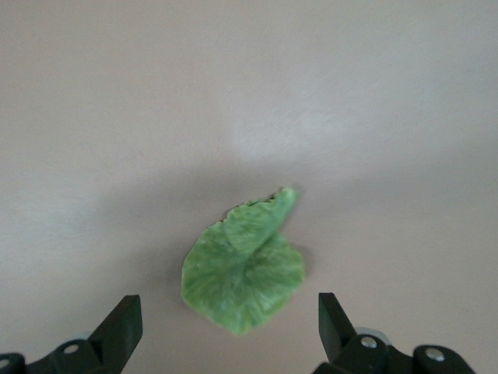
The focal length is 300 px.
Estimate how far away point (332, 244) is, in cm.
29.3
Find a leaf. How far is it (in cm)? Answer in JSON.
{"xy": [245, 276], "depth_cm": 29.6}
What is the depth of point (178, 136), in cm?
28.7
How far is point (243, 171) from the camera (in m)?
0.288
